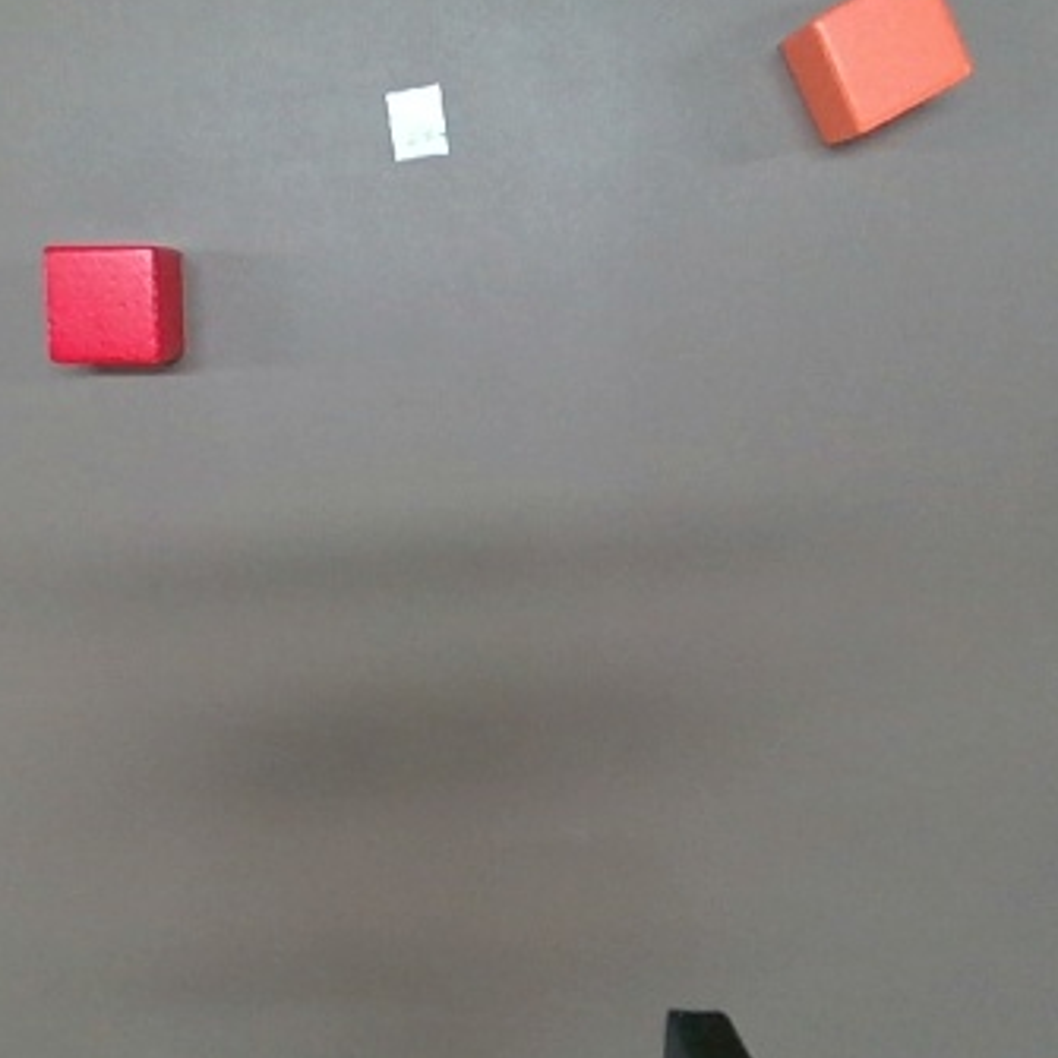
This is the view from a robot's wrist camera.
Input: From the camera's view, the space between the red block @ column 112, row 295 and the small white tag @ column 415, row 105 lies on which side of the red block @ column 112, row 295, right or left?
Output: right
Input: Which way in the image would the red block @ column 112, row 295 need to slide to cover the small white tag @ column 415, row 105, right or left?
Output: right
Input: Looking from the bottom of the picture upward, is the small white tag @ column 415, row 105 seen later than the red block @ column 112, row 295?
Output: yes
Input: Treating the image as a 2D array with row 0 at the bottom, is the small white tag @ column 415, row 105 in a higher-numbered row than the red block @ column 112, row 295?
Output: yes
